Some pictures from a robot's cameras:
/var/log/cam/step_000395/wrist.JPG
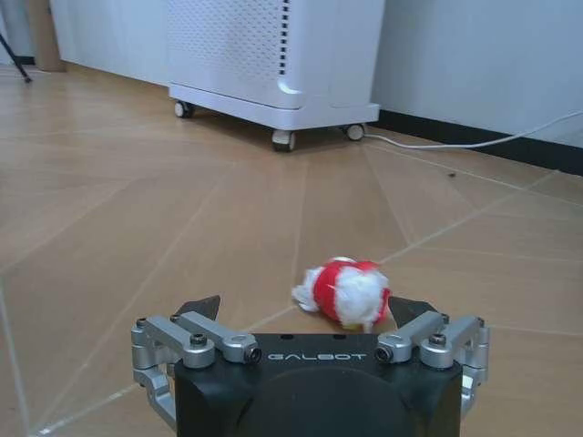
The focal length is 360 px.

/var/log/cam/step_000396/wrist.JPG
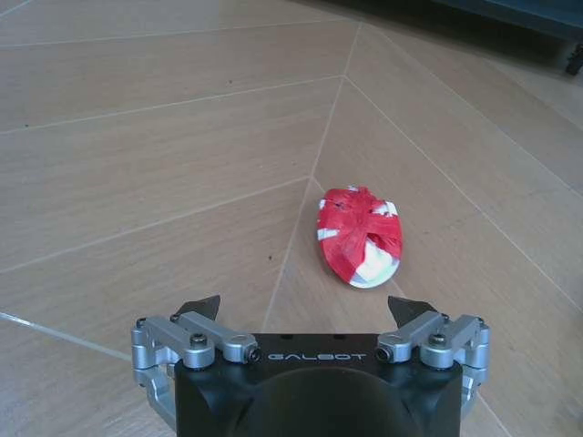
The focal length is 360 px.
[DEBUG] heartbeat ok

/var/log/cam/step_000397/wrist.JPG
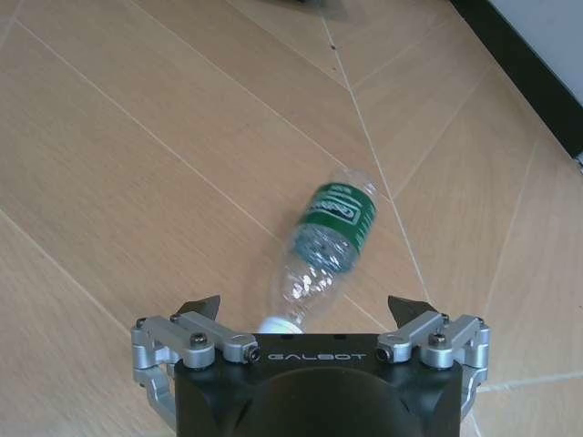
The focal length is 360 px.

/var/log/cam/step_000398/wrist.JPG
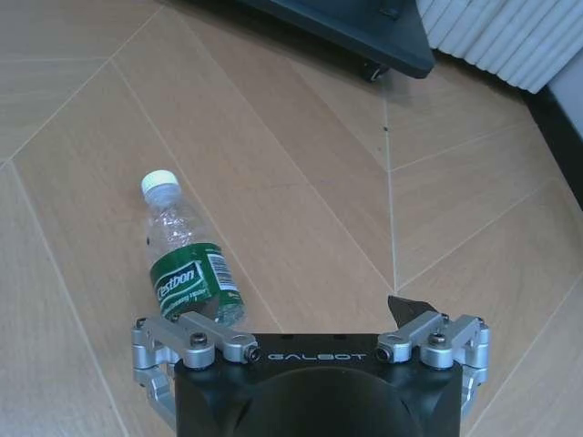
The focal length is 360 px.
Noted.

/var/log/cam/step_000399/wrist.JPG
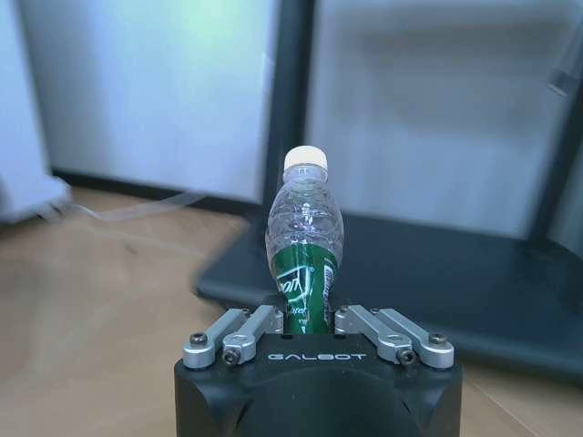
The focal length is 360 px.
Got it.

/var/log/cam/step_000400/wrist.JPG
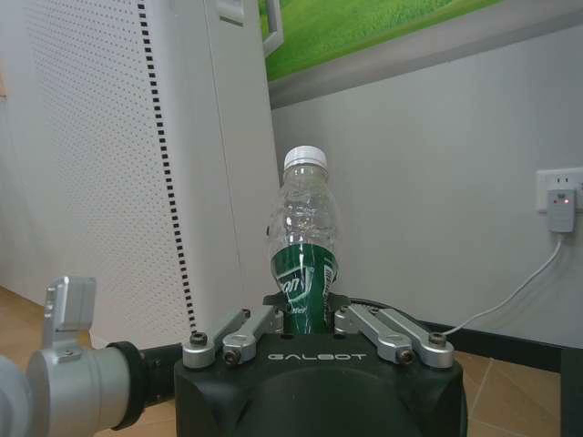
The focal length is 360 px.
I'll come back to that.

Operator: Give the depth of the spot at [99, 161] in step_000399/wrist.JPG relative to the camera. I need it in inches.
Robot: Roughly 45.6 inches from the viewpoint.
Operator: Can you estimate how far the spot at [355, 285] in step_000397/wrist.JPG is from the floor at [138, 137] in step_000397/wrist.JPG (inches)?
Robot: 9.8 inches or so.
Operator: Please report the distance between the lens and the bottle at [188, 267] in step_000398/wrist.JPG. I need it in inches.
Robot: I'd say 10.1 inches.
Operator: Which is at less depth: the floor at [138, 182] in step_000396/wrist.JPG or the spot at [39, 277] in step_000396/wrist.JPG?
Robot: Looks like the spot at [39, 277] in step_000396/wrist.JPG.
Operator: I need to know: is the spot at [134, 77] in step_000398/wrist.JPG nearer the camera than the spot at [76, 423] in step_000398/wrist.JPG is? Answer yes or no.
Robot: No
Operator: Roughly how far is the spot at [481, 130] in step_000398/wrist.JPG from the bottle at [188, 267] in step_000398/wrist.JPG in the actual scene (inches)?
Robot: It's about 27.8 inches.
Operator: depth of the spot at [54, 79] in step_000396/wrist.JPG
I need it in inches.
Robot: It's 14.1 inches away.
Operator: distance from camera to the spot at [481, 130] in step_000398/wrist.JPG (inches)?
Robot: I'd estimate 28.9 inches.
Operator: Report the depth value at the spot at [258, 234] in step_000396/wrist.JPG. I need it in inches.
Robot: The spot at [258, 234] in step_000396/wrist.JPG sits about 11.5 inches away.
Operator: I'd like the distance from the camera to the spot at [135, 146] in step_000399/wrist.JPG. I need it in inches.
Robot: About 43.1 inches from the camera.
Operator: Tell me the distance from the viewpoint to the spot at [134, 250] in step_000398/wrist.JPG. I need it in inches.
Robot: Roughly 12.5 inches from the viewpoint.
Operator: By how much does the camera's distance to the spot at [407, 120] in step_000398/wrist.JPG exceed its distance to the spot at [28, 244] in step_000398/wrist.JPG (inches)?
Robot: My estimate is 14.0 inches.
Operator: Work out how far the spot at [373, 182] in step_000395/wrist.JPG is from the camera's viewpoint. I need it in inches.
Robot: Around 26.4 inches.
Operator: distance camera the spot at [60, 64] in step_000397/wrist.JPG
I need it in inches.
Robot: The depth is 14.2 inches.
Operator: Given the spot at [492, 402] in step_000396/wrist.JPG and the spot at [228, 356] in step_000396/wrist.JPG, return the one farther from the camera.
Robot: Farther: the spot at [492, 402] in step_000396/wrist.JPG
